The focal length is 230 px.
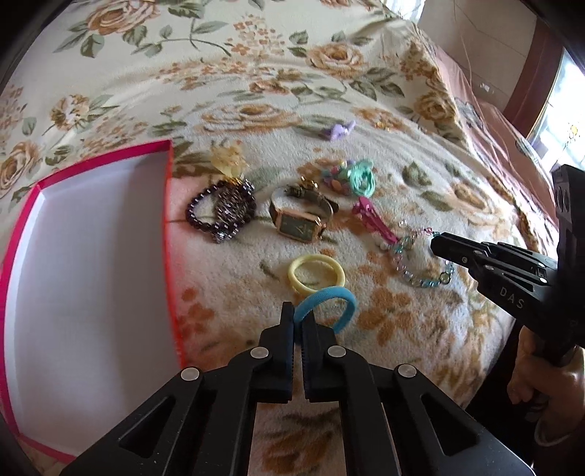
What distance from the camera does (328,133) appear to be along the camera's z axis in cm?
29.4

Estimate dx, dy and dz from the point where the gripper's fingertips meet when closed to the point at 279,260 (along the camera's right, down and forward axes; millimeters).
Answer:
(-12, -27, 36)

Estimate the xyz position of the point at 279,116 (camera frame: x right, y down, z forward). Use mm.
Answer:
(-24, -201, 304)

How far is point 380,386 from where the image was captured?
0.063 meters

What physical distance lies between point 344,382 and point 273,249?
122mm

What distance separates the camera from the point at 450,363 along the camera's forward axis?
0.430ft

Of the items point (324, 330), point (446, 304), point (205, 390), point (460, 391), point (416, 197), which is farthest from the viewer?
point (416, 197)

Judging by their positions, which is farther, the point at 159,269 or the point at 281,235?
the point at 281,235

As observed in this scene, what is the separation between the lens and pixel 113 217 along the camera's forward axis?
15.9cm

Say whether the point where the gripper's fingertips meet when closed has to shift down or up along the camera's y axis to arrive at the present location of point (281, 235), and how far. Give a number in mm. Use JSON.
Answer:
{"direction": "up", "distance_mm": 46}

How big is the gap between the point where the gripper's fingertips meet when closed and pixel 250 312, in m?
0.031

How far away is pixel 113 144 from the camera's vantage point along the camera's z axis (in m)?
0.233

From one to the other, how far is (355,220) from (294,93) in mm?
347

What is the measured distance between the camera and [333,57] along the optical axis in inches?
18.14

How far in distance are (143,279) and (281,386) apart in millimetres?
129

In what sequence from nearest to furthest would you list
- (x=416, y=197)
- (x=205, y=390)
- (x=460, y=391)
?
(x=205, y=390) → (x=460, y=391) → (x=416, y=197)

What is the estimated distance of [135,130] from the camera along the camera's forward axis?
0.252m

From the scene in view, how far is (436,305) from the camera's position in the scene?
6.23 inches

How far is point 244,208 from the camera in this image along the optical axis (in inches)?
7.38

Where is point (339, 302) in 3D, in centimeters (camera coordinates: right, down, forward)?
(3.0, 3.6, 15.0)

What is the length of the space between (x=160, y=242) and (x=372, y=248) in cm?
17.3

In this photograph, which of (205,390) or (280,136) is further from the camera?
(280,136)

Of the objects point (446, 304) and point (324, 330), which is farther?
point (446, 304)

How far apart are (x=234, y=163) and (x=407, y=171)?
22.4 centimetres

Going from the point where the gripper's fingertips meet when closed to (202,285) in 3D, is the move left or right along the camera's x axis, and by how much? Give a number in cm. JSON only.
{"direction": "left", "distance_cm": 6.4}

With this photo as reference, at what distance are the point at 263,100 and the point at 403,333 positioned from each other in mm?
398

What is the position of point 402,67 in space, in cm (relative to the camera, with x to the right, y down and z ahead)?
(33.7, -57.7, 48.5)
